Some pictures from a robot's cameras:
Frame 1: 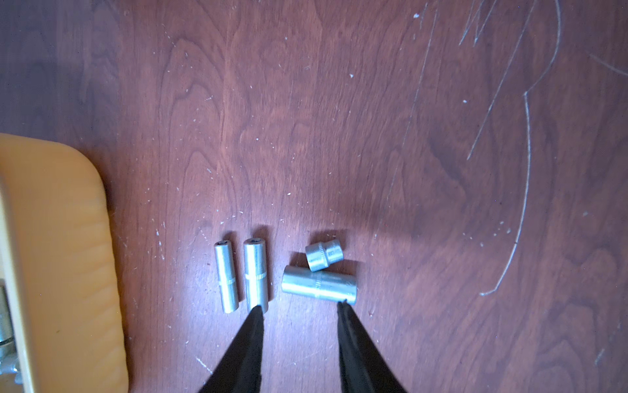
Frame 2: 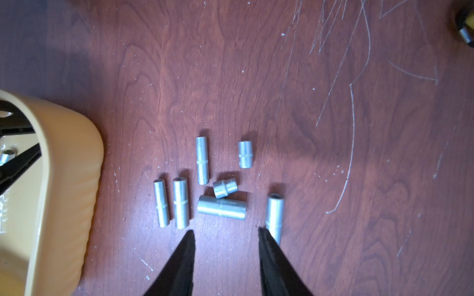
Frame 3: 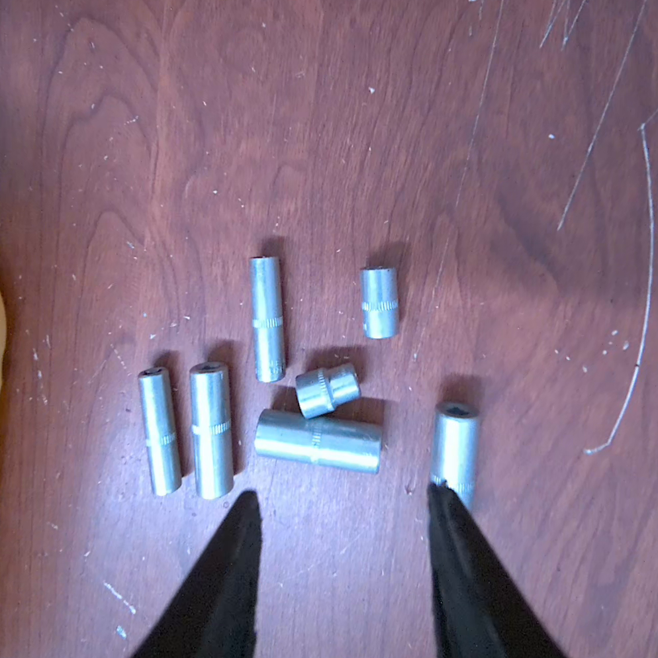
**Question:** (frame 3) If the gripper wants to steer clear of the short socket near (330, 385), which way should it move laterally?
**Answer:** right

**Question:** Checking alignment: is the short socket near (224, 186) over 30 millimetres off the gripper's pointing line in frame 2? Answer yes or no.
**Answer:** No

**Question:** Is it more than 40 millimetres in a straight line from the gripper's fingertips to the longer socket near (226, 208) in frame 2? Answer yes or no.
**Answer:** Yes

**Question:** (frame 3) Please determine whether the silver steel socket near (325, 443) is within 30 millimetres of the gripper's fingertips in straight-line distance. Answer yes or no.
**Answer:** No

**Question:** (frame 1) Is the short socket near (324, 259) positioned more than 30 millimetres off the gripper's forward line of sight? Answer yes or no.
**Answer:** No

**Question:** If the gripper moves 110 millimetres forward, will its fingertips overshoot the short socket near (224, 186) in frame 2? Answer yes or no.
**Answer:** Yes

